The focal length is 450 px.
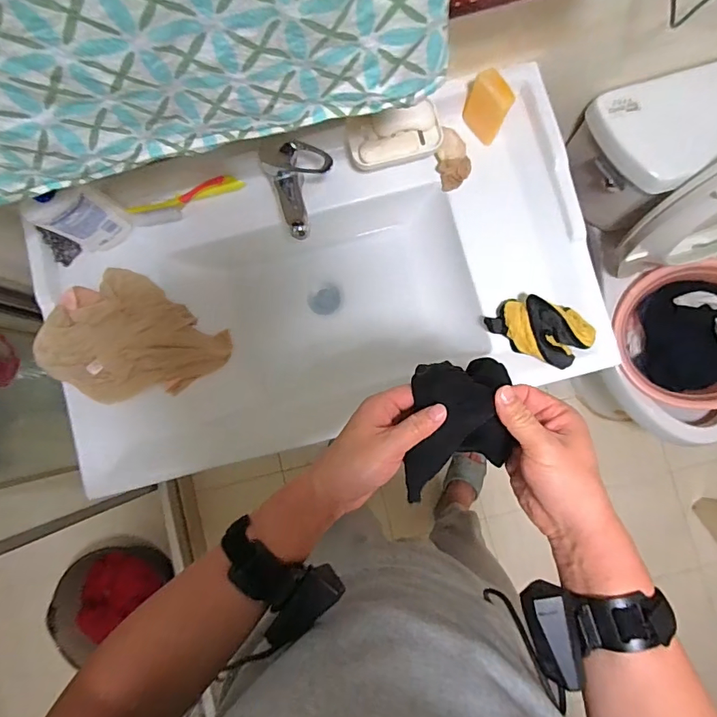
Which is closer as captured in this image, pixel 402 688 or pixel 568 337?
pixel 402 688

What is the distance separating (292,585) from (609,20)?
86.4 cm

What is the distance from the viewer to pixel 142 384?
27.16 inches

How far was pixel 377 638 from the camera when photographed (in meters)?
0.354

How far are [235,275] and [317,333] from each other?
0.177 meters

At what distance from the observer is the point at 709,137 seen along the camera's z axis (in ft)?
2.668

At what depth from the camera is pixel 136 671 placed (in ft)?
1.058

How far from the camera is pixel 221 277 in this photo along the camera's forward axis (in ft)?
2.604

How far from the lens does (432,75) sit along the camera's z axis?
1.267 ft

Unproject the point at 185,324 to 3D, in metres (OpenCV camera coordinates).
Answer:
(-0.275, -0.053, 0.719)

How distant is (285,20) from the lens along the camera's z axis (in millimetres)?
306

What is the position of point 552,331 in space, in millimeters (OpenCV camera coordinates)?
(265, -37, 619)

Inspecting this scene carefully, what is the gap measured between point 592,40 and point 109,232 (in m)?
0.798

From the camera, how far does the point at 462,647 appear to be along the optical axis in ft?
1.146

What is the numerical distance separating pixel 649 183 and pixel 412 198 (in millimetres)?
455

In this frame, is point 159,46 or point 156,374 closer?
point 159,46

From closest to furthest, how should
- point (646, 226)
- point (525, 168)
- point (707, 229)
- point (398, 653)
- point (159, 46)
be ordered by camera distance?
1. point (159, 46)
2. point (398, 653)
3. point (525, 168)
4. point (646, 226)
5. point (707, 229)

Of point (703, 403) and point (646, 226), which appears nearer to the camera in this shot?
point (646, 226)

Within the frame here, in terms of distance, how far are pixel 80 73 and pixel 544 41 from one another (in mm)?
688

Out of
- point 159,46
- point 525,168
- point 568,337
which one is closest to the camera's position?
point 159,46

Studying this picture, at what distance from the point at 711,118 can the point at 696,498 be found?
3.756 ft

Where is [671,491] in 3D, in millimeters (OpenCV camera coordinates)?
(964, 408, 1395)

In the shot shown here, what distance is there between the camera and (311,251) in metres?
0.807
